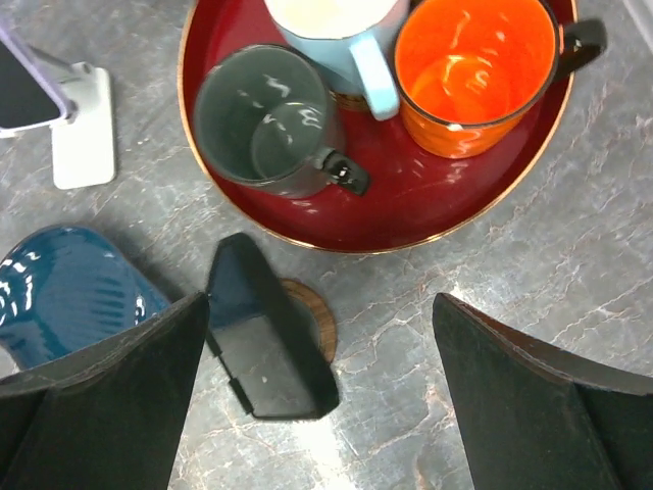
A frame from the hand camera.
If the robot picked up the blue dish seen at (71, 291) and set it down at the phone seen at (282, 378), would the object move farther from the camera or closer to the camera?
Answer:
Closer.
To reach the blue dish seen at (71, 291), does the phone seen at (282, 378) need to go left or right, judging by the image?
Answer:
Left.
